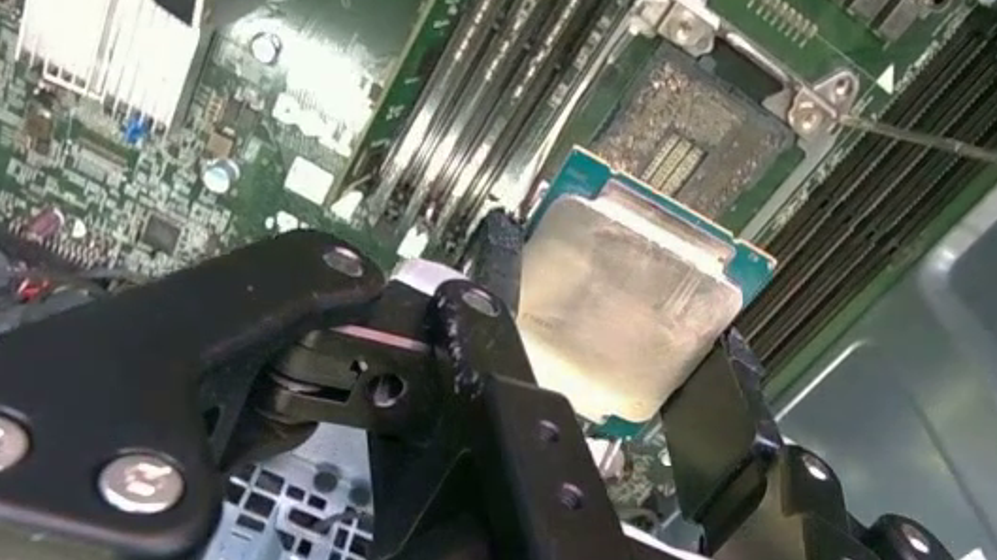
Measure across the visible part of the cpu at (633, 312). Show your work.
True span ≈ 4.2 cm
Edge pixels: (525, 244), (704, 357)
Apparent span = sqrt((704 - 525)^2 + (357 - 244)^2) = 212 px
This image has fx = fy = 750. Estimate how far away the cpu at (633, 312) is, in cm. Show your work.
Depth = focal length * true span / apparent span = 750 * 4.2 / 212 = 14.9 cm
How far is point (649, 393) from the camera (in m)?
0.154
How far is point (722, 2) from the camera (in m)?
0.207
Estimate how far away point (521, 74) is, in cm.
21.8
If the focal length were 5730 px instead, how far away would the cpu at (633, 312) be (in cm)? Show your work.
Depth = focal length * true span / apparent span = 5730 * 4.2 / 212 = 113.5 cm
